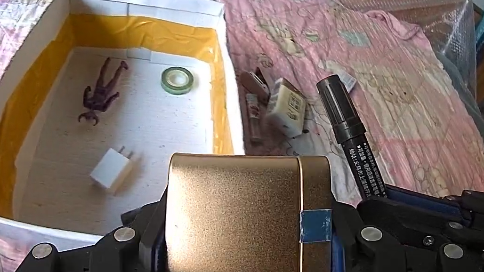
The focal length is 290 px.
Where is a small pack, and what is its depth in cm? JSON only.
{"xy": [288, 109], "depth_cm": 40.3}
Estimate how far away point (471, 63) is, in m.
0.831
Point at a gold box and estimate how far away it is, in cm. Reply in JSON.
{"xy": [243, 222], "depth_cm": 8.1}
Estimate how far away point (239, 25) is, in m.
0.567
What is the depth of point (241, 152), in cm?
22.9
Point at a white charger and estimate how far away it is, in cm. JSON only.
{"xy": [114, 168], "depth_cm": 28.2}
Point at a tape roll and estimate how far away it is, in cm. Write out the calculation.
Position in the image: (177, 80)
Opposite edges: (160, 80), (194, 80)
Size in pixels = 194 - 160 = 34 px
Physical size ≈ 4.9 cm
Distance = focal length × physical size / size in pixels = 290 × 4.9 / 34 = 41.8 cm
